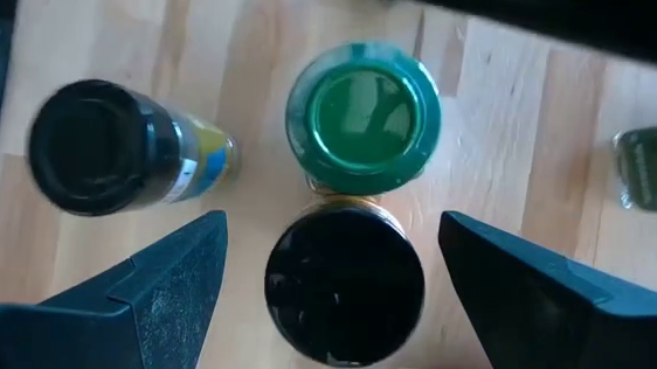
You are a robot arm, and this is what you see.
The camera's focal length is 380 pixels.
If someone accidentally deleted half the image and the black lid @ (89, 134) vanished, which half went, right or left? Answer in JSON.
=> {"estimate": "left"}
From the camera's view, can you rule out the green-topped jar @ (361, 109) being to the right of the black lid? Answer in JSON.
=> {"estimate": "no"}
If the black-topped jar @ (125, 154)'s image x-coordinate (increasing rightward) were mistakenly reported using the green-topped jar @ (361, 109)'s, would the value be too small or too large? Answer in JSON.
=> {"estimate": "too large"}
Would the black-topped jar @ (125, 154) be cut away before the middle if you cropped the photo bit by bit from its right side? Answer in JSON.
=> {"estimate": "no"}
